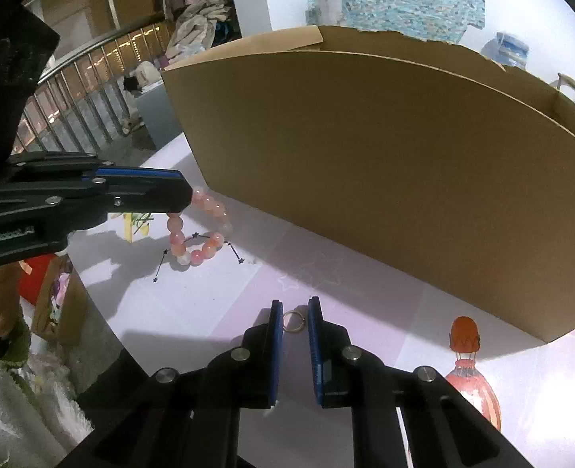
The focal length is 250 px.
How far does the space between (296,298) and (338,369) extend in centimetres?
6.4

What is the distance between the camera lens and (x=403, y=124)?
69mm

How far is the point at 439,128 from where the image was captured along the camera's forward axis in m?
0.061

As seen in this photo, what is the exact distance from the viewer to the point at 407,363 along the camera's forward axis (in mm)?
100

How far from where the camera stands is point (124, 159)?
4.698ft

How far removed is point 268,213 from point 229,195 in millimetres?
39

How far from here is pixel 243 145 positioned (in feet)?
0.431

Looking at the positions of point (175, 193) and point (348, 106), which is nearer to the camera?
point (348, 106)

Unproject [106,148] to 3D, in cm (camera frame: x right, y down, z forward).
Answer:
(-170.1, -82.5, 173.5)

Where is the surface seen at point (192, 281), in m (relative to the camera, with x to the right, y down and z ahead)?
(-0.062, 0.031, 0.150)

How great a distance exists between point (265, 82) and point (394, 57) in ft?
0.706

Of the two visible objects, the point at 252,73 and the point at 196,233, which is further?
the point at 196,233

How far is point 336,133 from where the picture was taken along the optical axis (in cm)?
8.9

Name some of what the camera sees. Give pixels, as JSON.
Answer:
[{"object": "pink bead bracelet", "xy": [200, 232]}, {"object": "small ring", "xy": [294, 321]}]

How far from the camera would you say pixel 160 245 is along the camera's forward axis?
175 mm

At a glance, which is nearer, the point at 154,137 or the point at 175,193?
the point at 175,193

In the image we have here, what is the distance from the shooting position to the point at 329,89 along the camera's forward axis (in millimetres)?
75

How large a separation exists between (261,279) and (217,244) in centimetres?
4.0
